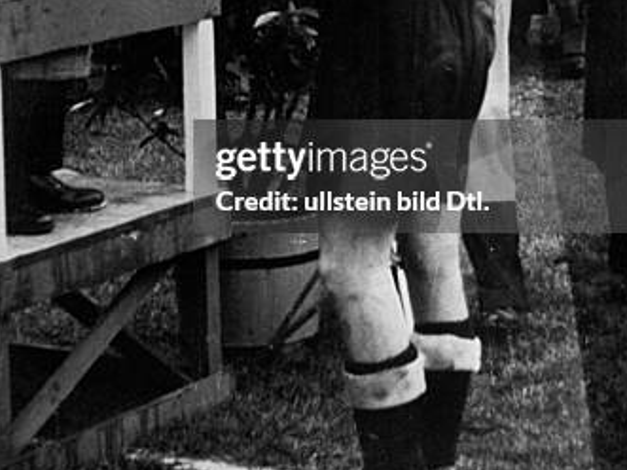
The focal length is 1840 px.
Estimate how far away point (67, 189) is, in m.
4.320
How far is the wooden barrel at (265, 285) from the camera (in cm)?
480.5
